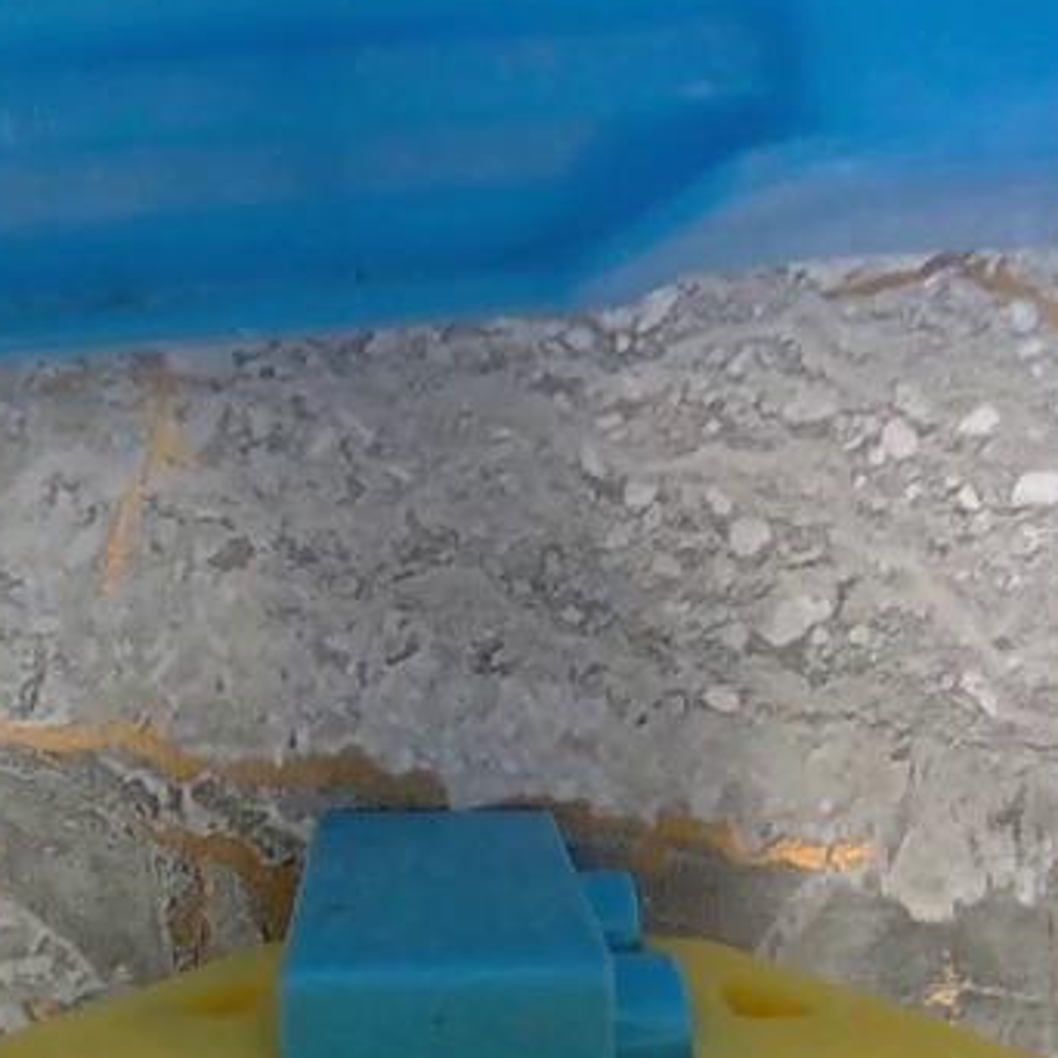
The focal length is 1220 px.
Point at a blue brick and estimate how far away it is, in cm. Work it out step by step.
Pixel: (440, 1019)
Edge pixels: (279, 1051), (685, 1051)
Size in pixels = 685 - 279 = 406 px
Real size ≈ 2.3 cm
Distance = focal length * real size / size in pixels = 1220 * 2.3 / 406 = 6.9 cm
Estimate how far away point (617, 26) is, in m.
0.042
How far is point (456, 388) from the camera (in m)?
0.097
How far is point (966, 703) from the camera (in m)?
0.101
